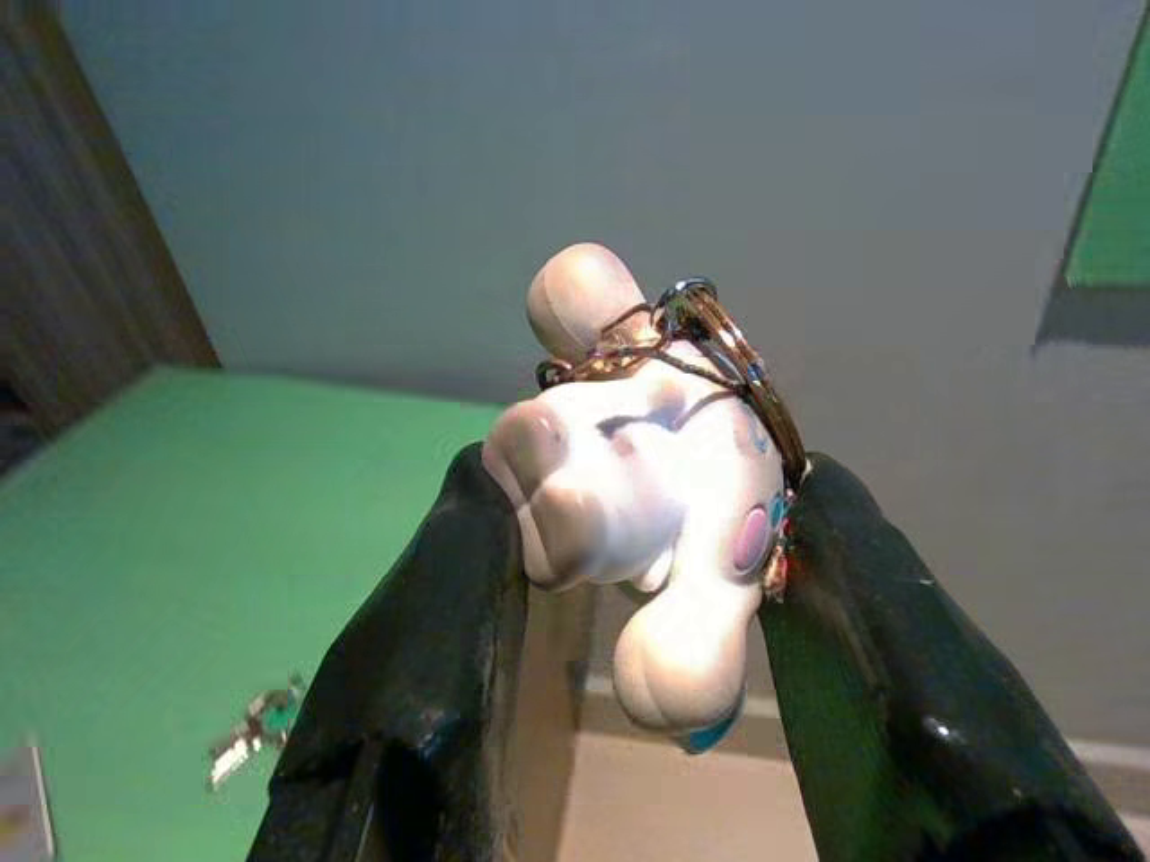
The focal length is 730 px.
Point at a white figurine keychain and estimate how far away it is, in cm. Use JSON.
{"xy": [653, 467], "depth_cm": 8.2}
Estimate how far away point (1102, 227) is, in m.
0.426
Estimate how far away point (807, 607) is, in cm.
7.7
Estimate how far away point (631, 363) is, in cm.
8.9
